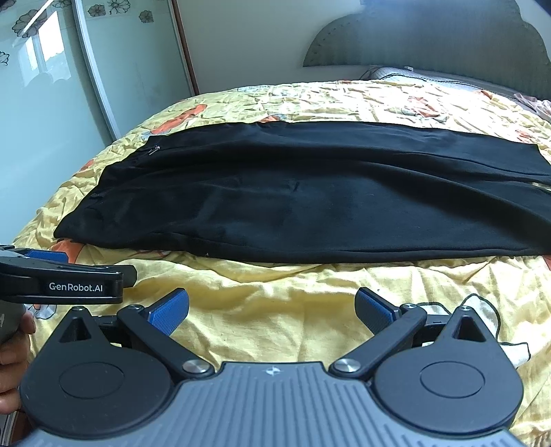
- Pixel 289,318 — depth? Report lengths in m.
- 0.166m
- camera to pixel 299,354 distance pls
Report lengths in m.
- 0.147m
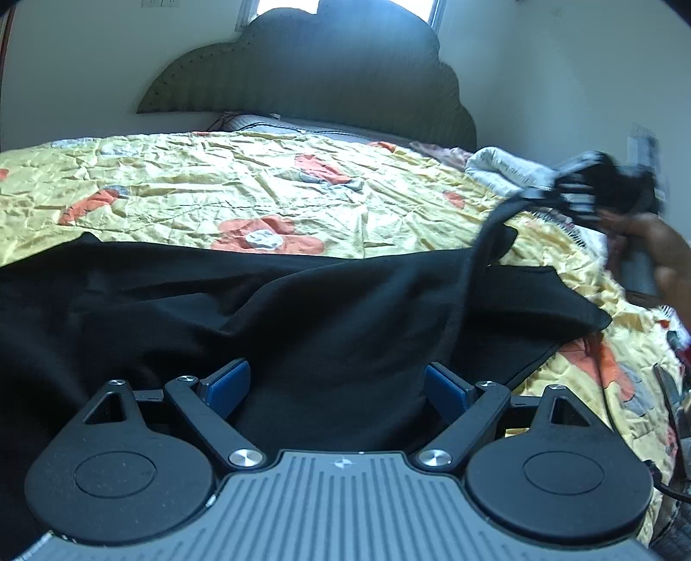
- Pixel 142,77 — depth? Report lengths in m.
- 0.896m
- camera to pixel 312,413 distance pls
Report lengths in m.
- 0.146m
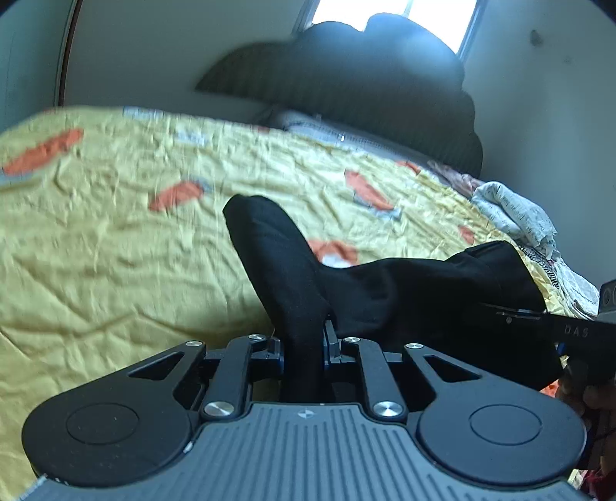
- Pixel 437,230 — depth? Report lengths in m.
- 0.519m
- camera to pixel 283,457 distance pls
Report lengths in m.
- 0.047m
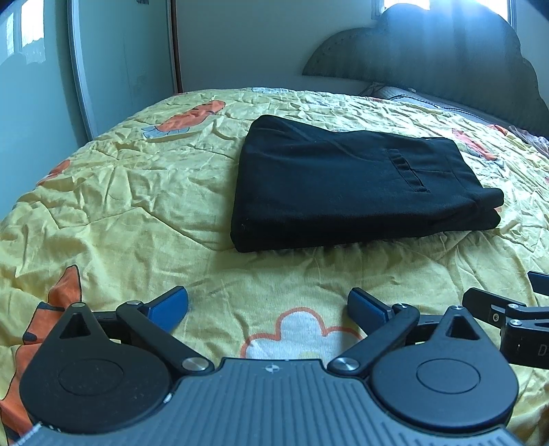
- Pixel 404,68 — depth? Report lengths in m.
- 1.053m
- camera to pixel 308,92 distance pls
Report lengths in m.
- 0.628m
